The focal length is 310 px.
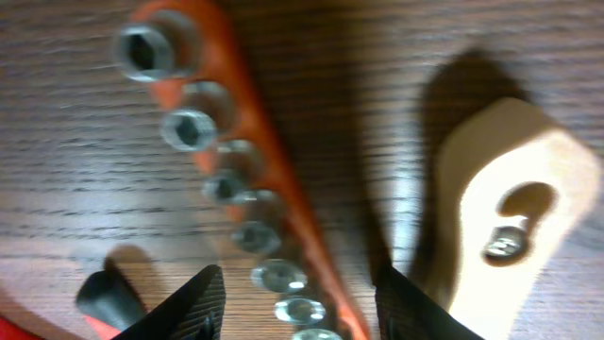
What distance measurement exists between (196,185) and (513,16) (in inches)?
3.21

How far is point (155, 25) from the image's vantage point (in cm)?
5.3

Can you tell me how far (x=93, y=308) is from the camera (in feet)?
0.318

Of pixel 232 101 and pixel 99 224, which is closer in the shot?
pixel 232 101

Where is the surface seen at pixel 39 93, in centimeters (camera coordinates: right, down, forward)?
(-6.3, -1.8, 7.3)

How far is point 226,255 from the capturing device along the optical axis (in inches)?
3.82

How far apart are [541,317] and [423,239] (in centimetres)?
5.8

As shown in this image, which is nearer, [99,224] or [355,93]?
[355,93]

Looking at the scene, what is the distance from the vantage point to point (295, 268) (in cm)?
8.3

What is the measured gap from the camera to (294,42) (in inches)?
2.49

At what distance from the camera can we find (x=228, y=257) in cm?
9.7

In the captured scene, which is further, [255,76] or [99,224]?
[99,224]

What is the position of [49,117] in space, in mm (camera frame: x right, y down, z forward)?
(-63, -13, 76)

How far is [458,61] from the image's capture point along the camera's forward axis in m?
0.064

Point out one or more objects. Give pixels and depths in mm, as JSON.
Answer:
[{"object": "wooden handle", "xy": [499, 208], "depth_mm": 65}, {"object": "orange socket rail", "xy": [275, 142], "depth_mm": 72}]

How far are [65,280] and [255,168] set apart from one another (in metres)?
0.091

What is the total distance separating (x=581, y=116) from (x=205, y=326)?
0.102 m

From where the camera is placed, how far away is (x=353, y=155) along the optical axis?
76 millimetres
